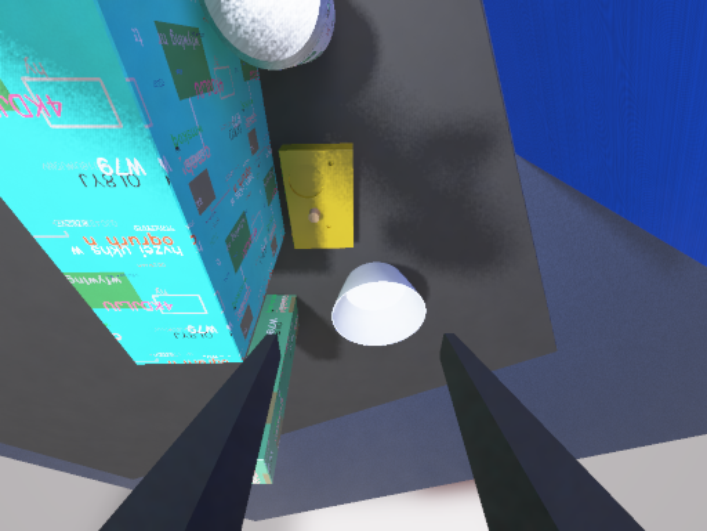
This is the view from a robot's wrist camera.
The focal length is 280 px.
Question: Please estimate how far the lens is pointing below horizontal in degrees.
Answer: 52°

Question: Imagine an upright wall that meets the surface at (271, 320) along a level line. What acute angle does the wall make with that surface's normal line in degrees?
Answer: 90°

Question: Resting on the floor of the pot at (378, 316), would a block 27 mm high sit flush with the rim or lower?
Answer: yes

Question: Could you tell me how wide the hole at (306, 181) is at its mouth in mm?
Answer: 37 mm

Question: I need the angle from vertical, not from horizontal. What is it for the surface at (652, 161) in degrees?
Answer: 0°

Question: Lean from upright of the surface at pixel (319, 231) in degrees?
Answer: 90°

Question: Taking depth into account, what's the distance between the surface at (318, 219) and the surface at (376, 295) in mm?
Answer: 165 mm

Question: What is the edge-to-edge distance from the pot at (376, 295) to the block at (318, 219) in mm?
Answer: 38 mm

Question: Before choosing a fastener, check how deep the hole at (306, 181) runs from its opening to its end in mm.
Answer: 5 mm

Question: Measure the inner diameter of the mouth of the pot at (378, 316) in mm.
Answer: 122 mm

